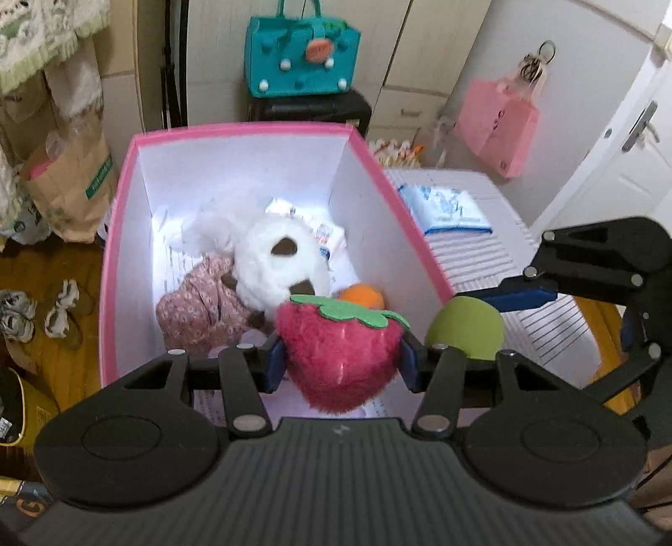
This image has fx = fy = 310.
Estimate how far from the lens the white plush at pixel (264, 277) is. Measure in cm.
22 centimeters or so.

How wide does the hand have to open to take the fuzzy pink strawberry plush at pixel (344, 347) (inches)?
About 2 inches across.

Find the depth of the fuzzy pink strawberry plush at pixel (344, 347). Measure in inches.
The fuzzy pink strawberry plush at pixel (344, 347) sits about 5 inches away.

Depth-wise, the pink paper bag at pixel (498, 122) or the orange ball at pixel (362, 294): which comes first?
It's the orange ball.

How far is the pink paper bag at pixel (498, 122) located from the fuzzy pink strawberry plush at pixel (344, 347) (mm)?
Around 1070 millimeters, point to point.

